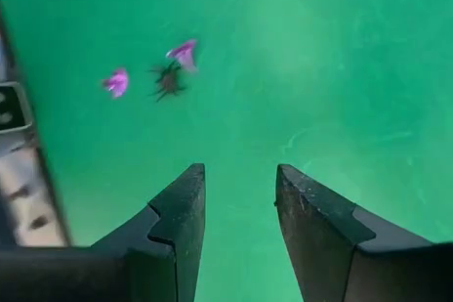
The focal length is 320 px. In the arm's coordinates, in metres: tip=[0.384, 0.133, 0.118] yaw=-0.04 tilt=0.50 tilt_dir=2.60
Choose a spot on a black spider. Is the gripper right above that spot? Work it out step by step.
Black spider: pixel (166, 81)
Where the gripper would land: (308, 137)
Offset right in the image ≈ -0.105 m
Offset up in the image ≈ 0.036 m
Image right, in the arm's axes = (cos(yaw), sin(yaw)) = (cos(-0.04), sin(-0.04)) = (0.999, -0.040)
Image up, in the arm's axes = (-sin(yaw), cos(yaw)) = (0.040, 0.999)
Move = offset right × image right + offset up × image up = -0.105 × (0.999, -0.040) + 0.036 × (0.040, 0.999) = (-0.103, 0.040) m
Goal = tip + move = (0.384, 0.133) + (-0.103, 0.040) = (0.281, 0.173) m
Length of the move = √((-0.103)² + 0.040²) = 0.110 m
Lined up (within 0.02 m)? 0.110 ≥ 0.02, so no
